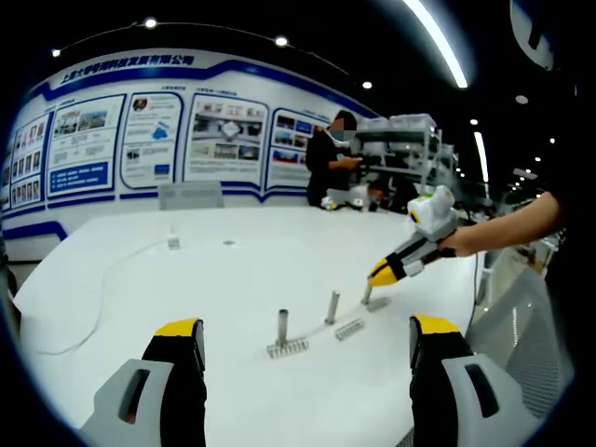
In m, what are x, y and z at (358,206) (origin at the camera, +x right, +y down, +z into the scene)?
(0.433, -0.174, 1.526)

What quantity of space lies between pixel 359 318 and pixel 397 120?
2.754 meters

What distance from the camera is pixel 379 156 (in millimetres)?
2288

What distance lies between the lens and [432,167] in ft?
7.472

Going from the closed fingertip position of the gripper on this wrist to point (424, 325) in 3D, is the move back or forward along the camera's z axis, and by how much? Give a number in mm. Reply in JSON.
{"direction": "back", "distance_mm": 33}

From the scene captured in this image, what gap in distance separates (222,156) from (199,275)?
1.975 metres

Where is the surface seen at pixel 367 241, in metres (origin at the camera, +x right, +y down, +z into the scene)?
(0.245, 0.052, 0.733)

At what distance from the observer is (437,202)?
0.243m

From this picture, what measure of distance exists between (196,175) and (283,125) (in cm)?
124.5

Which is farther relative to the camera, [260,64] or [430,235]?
[260,64]

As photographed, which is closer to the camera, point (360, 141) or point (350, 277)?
point (350, 277)

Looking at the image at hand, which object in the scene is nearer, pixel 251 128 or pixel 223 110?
pixel 223 110

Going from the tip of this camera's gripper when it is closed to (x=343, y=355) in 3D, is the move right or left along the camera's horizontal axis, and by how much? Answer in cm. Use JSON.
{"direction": "right", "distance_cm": 4.8}

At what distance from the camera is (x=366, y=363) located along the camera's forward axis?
0.662ft

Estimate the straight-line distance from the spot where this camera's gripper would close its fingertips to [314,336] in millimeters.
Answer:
167

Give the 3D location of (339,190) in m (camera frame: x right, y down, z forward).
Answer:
(0.310, -0.328, 1.676)

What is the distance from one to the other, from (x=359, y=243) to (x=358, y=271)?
0.796ft

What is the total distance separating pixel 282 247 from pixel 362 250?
0.265 meters

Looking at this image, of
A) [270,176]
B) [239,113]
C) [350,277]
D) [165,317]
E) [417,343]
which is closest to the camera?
[417,343]

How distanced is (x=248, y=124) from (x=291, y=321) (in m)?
2.308

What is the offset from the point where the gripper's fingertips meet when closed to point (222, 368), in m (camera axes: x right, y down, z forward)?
(-0.099, 0.105, 0.057)

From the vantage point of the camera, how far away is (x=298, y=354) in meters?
0.216

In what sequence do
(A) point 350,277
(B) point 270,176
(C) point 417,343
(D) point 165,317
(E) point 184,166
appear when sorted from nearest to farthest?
(C) point 417,343
(D) point 165,317
(A) point 350,277
(E) point 184,166
(B) point 270,176

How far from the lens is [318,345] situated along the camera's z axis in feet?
0.768

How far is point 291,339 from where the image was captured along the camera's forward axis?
0.241m

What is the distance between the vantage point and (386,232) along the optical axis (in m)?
0.912

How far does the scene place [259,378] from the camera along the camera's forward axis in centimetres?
17.1
